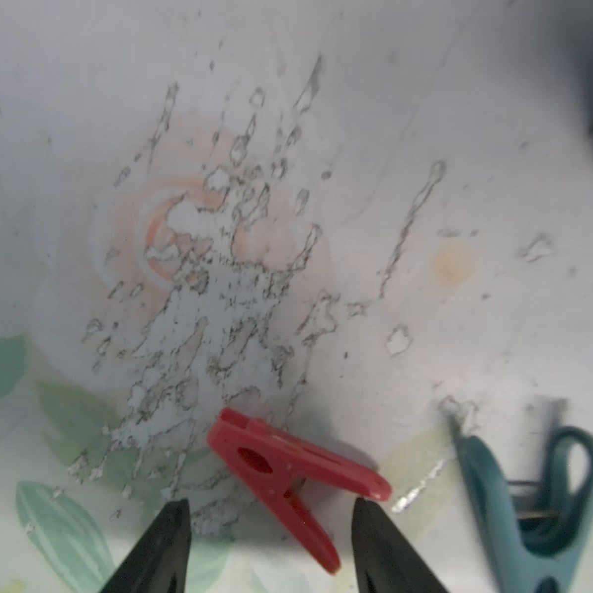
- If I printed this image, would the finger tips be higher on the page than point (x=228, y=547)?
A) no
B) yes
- B) yes
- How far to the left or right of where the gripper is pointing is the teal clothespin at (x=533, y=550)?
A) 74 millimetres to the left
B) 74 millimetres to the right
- B) 74 millimetres to the right
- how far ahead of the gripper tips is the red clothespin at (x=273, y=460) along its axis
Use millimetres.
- 7 millimetres
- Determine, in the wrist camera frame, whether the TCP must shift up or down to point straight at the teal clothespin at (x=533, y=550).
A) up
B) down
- B) down
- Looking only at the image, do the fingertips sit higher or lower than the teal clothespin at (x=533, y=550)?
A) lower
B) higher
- B) higher
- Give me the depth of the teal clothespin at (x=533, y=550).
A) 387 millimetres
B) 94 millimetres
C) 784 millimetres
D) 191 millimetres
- B) 94 millimetres
